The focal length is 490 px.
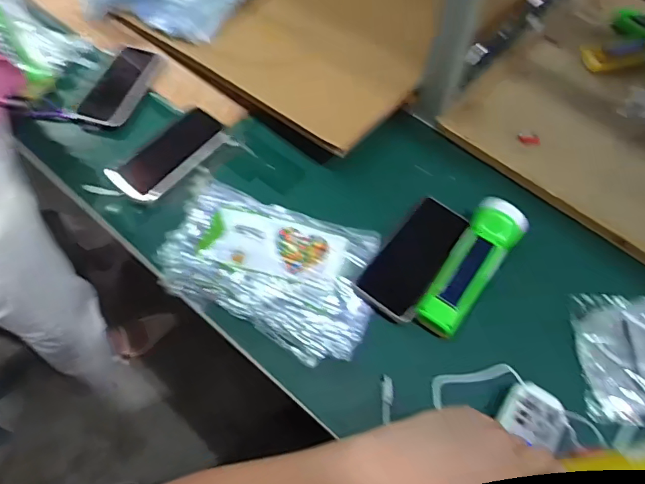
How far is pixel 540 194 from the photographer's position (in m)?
0.617

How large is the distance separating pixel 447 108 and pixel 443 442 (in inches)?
17.31

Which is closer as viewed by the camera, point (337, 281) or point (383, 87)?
point (337, 281)

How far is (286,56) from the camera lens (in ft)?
2.342

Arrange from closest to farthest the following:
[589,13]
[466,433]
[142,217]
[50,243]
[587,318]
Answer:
[466,433], [587,318], [142,217], [50,243], [589,13]

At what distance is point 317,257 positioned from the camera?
22.43 inches

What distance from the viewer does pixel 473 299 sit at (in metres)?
0.530

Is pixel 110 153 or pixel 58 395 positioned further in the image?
pixel 58 395

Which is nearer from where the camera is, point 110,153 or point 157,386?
point 110,153

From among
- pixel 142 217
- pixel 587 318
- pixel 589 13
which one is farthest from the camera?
pixel 589 13

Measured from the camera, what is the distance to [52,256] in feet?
2.491

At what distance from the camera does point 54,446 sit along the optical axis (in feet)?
3.846

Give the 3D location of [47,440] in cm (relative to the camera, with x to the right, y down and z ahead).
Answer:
(-65.2, 47.0, 117.5)

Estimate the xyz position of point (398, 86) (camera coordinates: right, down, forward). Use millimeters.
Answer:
(99, -202, 633)

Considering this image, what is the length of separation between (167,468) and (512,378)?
950 millimetres

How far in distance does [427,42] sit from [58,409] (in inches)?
46.01

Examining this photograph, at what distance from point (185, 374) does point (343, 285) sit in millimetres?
757

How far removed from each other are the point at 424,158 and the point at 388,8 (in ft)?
0.632

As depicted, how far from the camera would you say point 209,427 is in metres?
1.144

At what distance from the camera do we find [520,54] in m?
0.744

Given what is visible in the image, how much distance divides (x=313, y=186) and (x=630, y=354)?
16.34 inches

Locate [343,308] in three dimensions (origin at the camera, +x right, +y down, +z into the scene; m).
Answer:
(0.023, 0.074, 0.541)

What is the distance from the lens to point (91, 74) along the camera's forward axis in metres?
0.721
